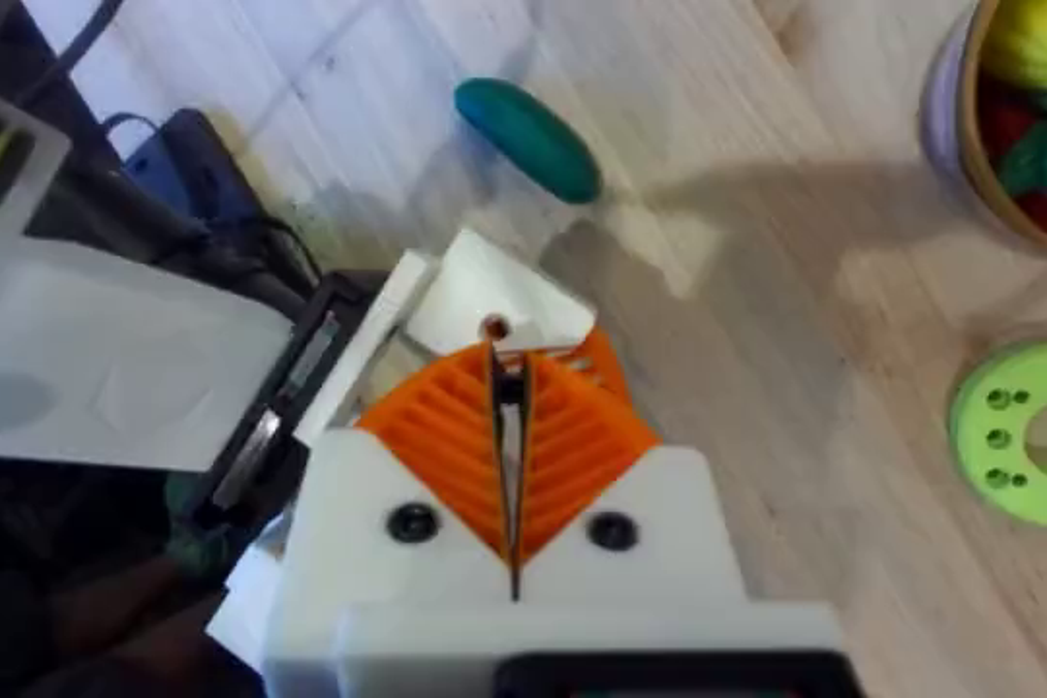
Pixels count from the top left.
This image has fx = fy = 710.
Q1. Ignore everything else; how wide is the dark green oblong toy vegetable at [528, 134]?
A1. roughly 3.1 cm

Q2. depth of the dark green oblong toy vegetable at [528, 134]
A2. roughly 35.6 cm

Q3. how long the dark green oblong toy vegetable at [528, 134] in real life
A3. roughly 9.1 cm

